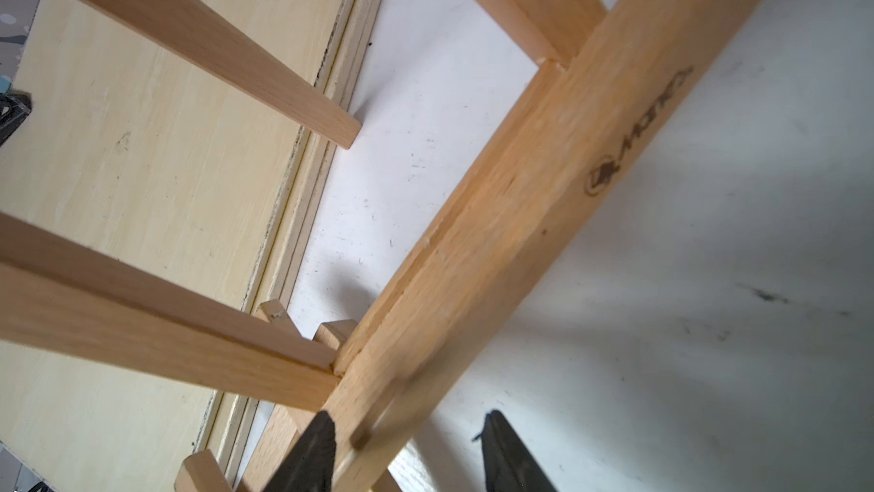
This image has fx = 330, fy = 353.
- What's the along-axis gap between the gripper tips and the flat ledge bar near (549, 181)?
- 2.3 cm.
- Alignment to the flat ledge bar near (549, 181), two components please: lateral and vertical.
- 3.7 cm right and 6.2 cm up.
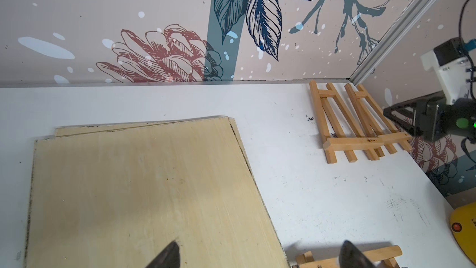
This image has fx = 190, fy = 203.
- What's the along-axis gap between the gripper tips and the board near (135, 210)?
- 13.7 cm.
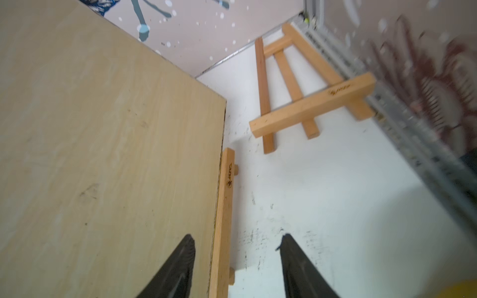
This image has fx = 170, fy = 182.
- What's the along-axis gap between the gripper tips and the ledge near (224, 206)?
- 11.9 cm.
